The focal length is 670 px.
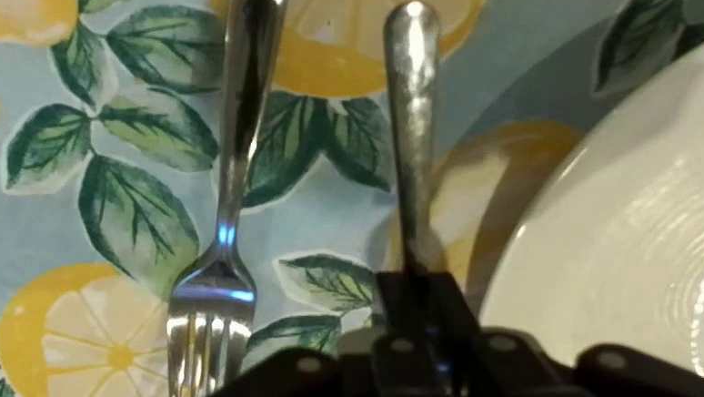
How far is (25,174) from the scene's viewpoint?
0.20 meters

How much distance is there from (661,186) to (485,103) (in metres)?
0.07

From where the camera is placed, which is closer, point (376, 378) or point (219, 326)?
point (376, 378)

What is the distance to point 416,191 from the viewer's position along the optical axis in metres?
0.16

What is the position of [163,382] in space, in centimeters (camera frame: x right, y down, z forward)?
(-7.0, 6.8, 23.9)

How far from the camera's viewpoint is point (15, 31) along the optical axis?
0.18m

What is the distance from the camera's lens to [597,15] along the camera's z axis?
0.20 meters

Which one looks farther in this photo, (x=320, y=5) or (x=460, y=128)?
(x=460, y=128)

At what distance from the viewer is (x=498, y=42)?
0.20m

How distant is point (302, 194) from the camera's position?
0.21 meters

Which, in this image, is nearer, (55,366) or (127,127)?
(127,127)

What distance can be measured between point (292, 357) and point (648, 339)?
0.612 ft

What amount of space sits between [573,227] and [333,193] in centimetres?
7.9

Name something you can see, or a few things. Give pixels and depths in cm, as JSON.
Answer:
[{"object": "white plate", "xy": [630, 203], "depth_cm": 22.9}, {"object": "silver spoon", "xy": [413, 76], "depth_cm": 15.0}, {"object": "silver fork", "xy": [212, 295], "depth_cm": 21.8}]

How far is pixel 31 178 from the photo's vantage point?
198mm

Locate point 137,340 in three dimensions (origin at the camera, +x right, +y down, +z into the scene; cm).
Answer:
(-7.6, 5.0, 22.9)

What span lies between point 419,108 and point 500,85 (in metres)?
0.07

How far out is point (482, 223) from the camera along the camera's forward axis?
231 millimetres
